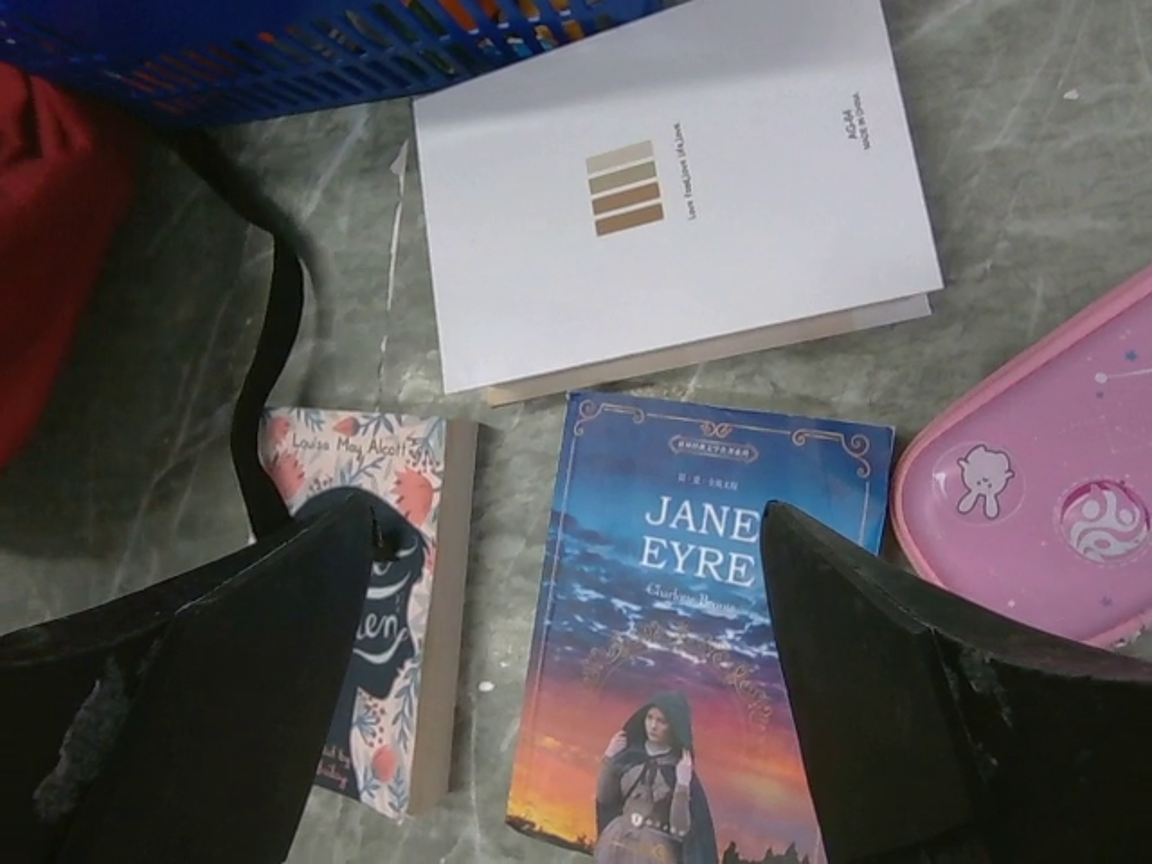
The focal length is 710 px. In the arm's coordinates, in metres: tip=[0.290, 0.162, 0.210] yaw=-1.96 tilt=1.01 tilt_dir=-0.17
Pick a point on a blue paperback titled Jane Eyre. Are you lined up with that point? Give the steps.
Blue paperback titled Jane Eyre: at (720, 540)
Where the gripper would land if lowered vertically: (714, 507)
Error right in the picture ≈ 0.002 m
Error up in the picture ≈ -0.015 m
Picture right, in the arm's axes = (cos(yaw), sin(yaw)) = (cos(-1.96), sin(-1.96)) = (-0.379, -0.925)
Picture up, in the arm's axes = (-sin(yaw), cos(yaw)) = (0.925, -0.379)
Move = error right × picture right + error up × picture up = 0.002 × (-0.379, -0.925) + (-0.015) × (0.925, -0.379) = (-0.015, 0.004) m
New position = tip + move = (0.290, 0.162) + (-0.015, 0.004) = (0.275, 0.166) m
Distance to move = √((-0.015)² + 0.004²) = 0.016 m
Lined up (within 0.02 m)? 0.016 < 0.02, so yes
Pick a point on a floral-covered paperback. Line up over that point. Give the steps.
Floral-covered paperback: at (360, 459)
Where the gripper would land if lowered vertically: (714, 507)
Error right in the picture ≈ -0.185 m
Error up in the picture ≈ 0.024 m
Picture right, in the arm's axes = (cos(yaw), sin(yaw)) = (cos(-1.96), sin(-1.96)) = (-0.379, -0.925)
Picture up, in the arm's axes = (-sin(yaw), cos(yaw)) = (0.925, -0.379)
Move = error right × picture right + error up × picture up = -0.185 × (-0.379, -0.925) + 0.024 × (0.925, -0.379) = (0.092, 0.162) m
New position = tip + move = (0.290, 0.162) + (0.092, 0.162) = (0.382, 0.324) m
Distance to move = √(0.092² + 0.162²) = 0.186 m
Already lined up (within 0.02 m)? 0.186 ≥ 0.02, so no
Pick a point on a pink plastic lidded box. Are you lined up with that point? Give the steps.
Pink plastic lidded box: at (1044, 506)
Where the gripper would land if lowered vertically: (714, 507)
Error right in the picture ≈ 0.124 m
Error up in the picture ≈ 0.000 m
Picture right, in the arm's axes = (cos(yaw), sin(yaw)) = (cos(-1.96), sin(-1.96)) = (-0.379, -0.925)
Picture up, in the arm's axes = (-sin(yaw), cos(yaw)) = (0.925, -0.379)
Move = error right × picture right + error up × picture up = 0.124 × (-0.379, -0.925) + 0.000 × (0.925, -0.379) = (-0.047, -0.115) m
New position = tip + move = (0.290, 0.162) + (-0.047, -0.115) = (0.243, 0.047) m
Distance to move = √((-0.047)² + (-0.115)²) = 0.124 m
Lined up (within 0.02 m)? 0.124 ≥ 0.02, so no
